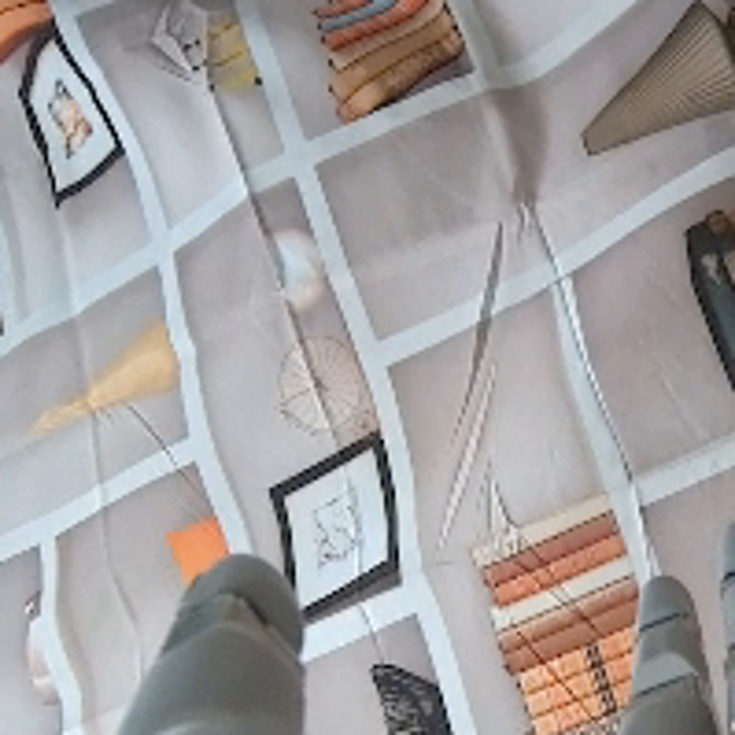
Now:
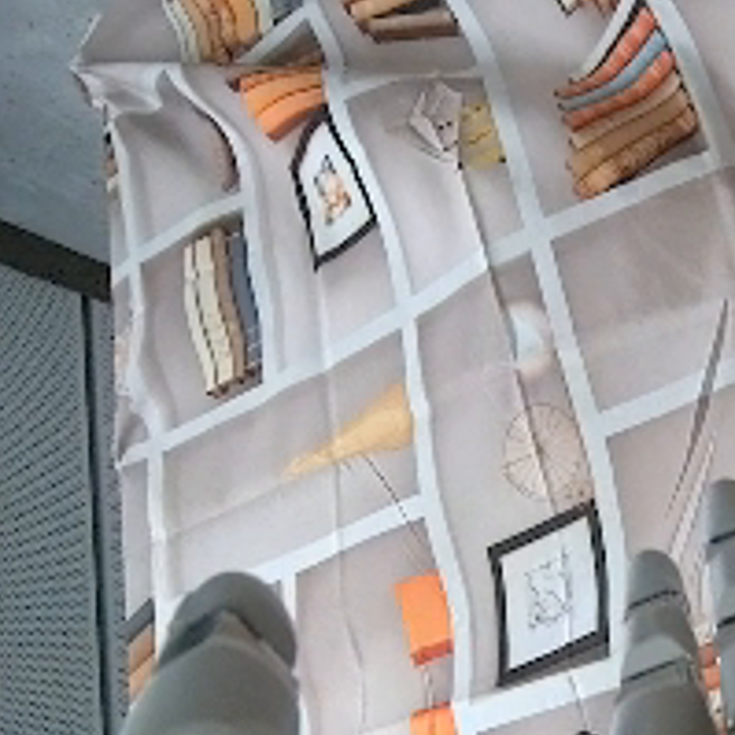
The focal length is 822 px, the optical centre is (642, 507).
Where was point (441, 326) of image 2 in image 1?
[202, 260]
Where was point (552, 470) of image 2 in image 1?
[333, 404]
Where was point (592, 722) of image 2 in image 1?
[392, 654]
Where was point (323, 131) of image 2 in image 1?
[52, 51]
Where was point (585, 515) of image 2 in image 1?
[371, 446]
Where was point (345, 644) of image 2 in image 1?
[115, 604]
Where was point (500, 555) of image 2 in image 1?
[283, 496]
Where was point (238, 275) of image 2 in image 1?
out of view
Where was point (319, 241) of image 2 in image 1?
[59, 175]
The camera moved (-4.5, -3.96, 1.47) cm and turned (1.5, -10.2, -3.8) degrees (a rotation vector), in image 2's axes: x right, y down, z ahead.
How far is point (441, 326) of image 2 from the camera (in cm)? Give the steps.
Same point in image 1: (202, 260)
Lens distortion: small, but non-square pixels can throw off triangulation
Depth by eye ≈ 67.2 cm
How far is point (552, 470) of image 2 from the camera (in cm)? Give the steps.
Same point in image 1: (333, 404)
Lens distortion: small, but non-square pixels can throw off triangulation
Depth by eye ≈ 63.4 cm
